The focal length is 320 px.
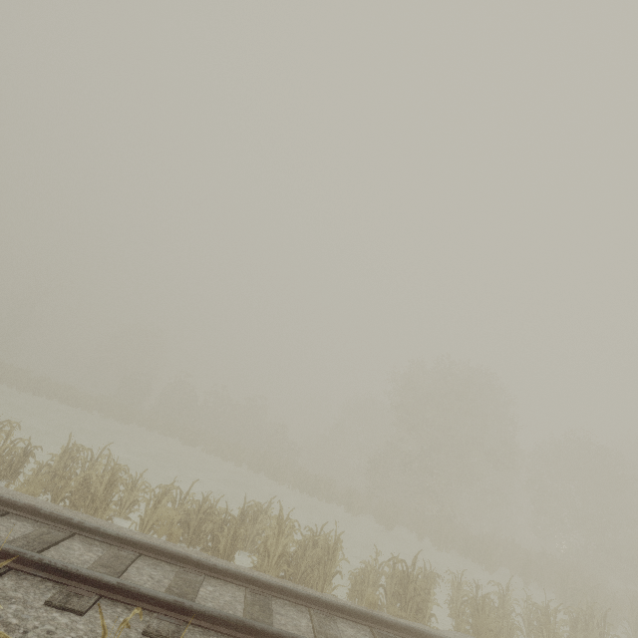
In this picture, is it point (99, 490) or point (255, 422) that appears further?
point (255, 422)

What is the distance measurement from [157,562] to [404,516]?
85.6 ft

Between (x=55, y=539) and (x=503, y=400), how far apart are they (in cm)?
3438

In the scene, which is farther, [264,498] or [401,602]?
[264,498]

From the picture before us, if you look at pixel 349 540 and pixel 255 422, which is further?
pixel 255 422

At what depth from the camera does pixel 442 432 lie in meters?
25.6

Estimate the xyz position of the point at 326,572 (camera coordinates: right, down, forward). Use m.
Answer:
(0.19, 6.47, 8.13)

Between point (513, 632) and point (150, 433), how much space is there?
31329 mm

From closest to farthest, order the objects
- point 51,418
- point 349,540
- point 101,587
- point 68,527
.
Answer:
point 101,587, point 68,527, point 349,540, point 51,418

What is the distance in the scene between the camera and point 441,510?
952 inches

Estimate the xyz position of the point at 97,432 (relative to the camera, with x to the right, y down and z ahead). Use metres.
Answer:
(-17.13, 8.74, 24.64)

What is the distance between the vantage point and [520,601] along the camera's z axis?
15.8 meters

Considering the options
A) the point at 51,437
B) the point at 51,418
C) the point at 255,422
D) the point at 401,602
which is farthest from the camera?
the point at 255,422

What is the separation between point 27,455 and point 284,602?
8.49 meters

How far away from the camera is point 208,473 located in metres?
23.5

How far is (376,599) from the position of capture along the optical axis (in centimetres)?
730
